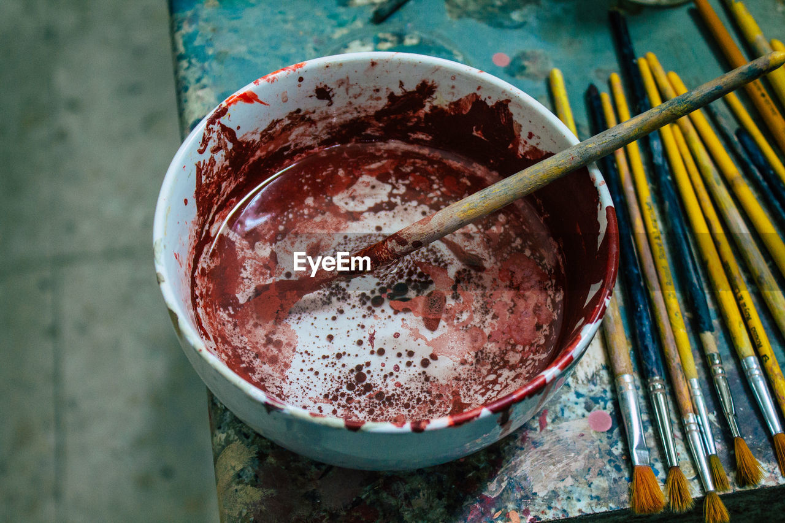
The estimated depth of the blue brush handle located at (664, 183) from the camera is 364 mm.
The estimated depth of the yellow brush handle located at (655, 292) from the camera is 336 mm.
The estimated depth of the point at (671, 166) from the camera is 369 mm.
